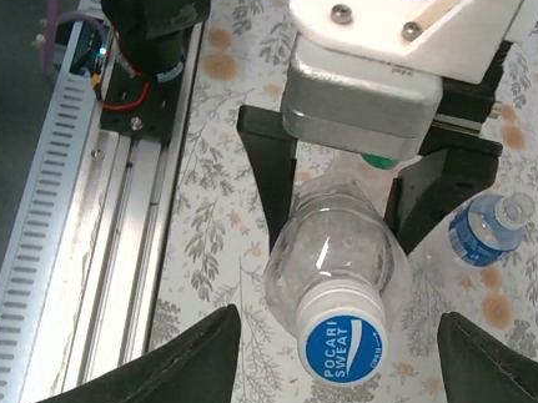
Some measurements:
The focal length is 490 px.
Horizontally in the camera view, the space between the blue-label bottle @ [483, 233] and the cap @ [342, 342] lies on which side of the cap @ [342, 342], left or right? Answer: right
Assuming identical actual sizes, which would cover fewer pixels: the cap @ [342, 342] or the blue-label bottle @ [483, 233]? Answer: the blue-label bottle
Splitting the photo down the middle, which half would be safe to throw away if the blue-label bottle @ [483, 233] is needed, left or right? Answer: left
